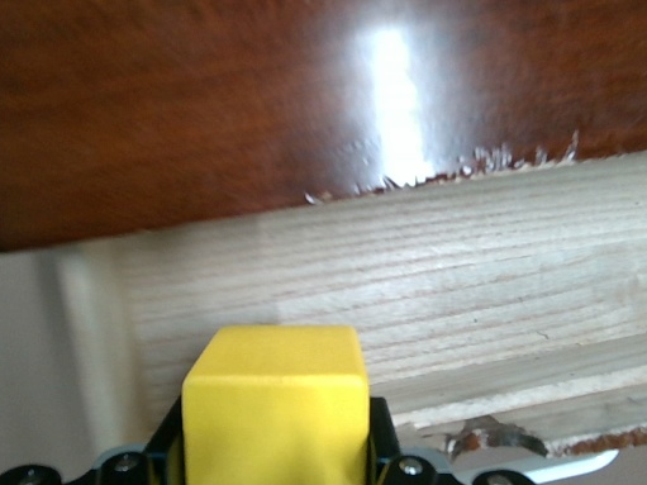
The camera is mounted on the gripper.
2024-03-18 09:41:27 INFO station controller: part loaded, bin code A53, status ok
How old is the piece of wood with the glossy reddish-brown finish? I can't tell its age from the photo.
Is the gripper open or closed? I can't tell for sure, because the yellow block hides the area between the black parts at the bottom edge.
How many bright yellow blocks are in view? Just one.
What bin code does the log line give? A53
Where along the depth axis is pixel (125,77), counting from the camera? Give it in centimetres. Number only. 16
Tell me the distance from the camera to the spot near (441,281). Give it in centimetres. Number only. 27
Estimate how far from the lens the block near (275,428) is. Give it in centimetres. Number only. 13
